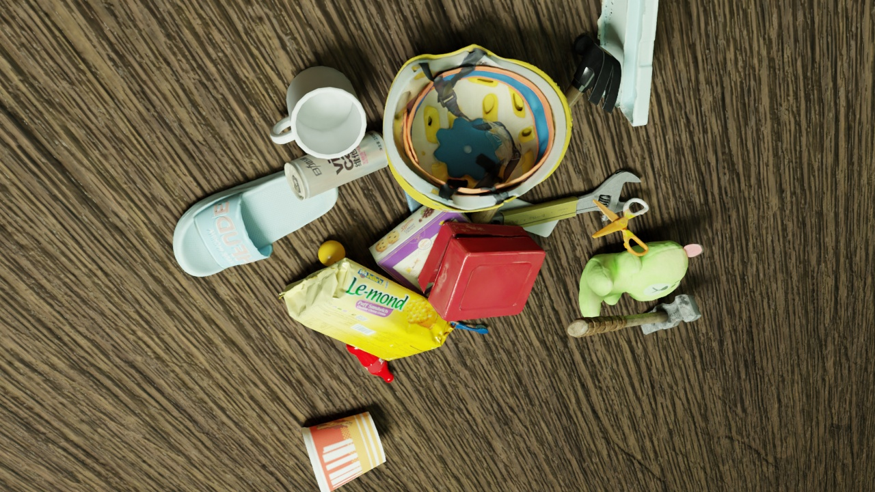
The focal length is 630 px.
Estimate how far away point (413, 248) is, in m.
0.95
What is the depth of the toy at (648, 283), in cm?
108.3
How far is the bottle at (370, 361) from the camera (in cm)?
107.7
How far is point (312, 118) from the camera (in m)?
0.75
